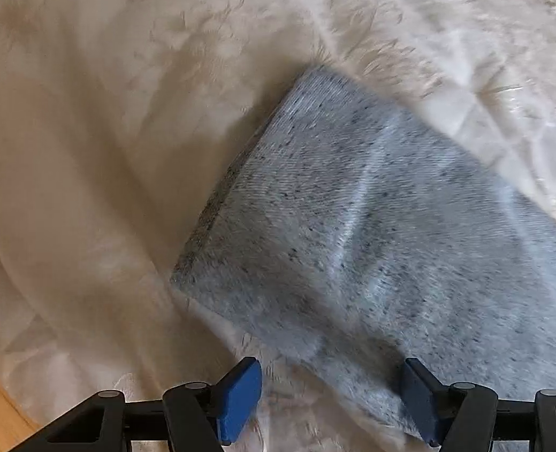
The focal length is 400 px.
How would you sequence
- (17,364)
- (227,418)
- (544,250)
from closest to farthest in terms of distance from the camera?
1. (227,418)
2. (17,364)
3. (544,250)

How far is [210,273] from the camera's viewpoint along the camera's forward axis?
13.5cm

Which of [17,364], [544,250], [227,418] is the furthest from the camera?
[544,250]

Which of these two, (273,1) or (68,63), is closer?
(68,63)

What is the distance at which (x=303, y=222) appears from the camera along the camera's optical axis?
5.62 inches

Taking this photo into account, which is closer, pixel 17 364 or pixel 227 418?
pixel 227 418

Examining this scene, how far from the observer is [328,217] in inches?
5.74

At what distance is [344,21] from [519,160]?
0.456ft

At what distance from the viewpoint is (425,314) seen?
0.459 feet

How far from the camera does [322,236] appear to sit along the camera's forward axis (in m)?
0.142

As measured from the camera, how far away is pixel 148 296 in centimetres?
13.7

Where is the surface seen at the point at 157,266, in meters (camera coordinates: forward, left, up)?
(0.141, 0.044, -0.014)

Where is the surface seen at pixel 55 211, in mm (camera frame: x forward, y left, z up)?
(141, 88, 8)

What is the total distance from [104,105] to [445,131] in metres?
0.171

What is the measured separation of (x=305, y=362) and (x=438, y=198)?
91mm

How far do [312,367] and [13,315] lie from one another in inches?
4.69

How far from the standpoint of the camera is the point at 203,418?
0.261ft

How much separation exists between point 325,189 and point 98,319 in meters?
0.097

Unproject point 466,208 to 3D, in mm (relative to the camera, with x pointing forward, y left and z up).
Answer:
(167, -84, 9)

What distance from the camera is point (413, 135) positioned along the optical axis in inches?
6.95

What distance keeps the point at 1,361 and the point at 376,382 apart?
148 mm

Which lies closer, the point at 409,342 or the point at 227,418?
the point at 227,418

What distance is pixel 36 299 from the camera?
13.2 centimetres
